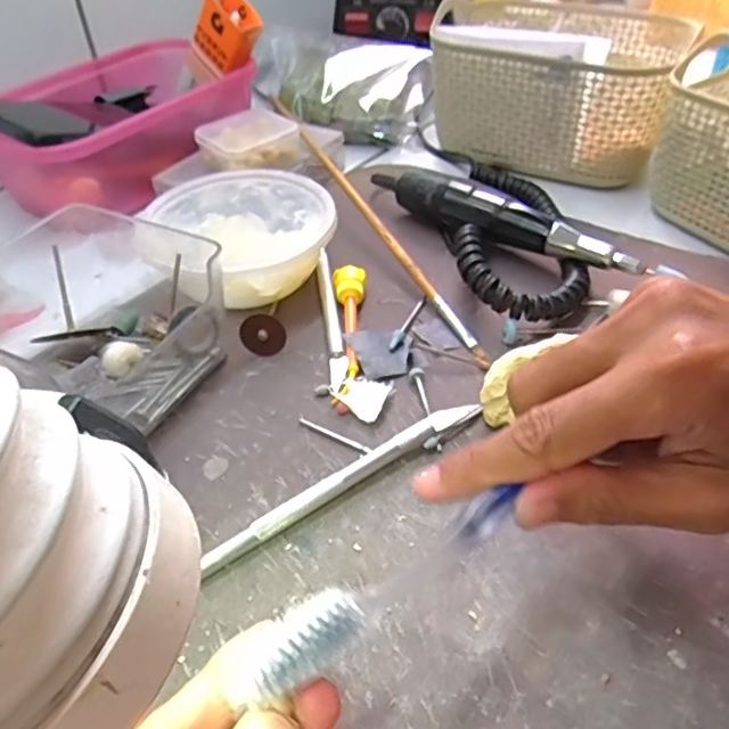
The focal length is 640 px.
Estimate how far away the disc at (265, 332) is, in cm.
31.8
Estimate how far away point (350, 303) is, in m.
0.32
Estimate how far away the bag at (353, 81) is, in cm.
52.0
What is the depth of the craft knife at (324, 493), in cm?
26.0
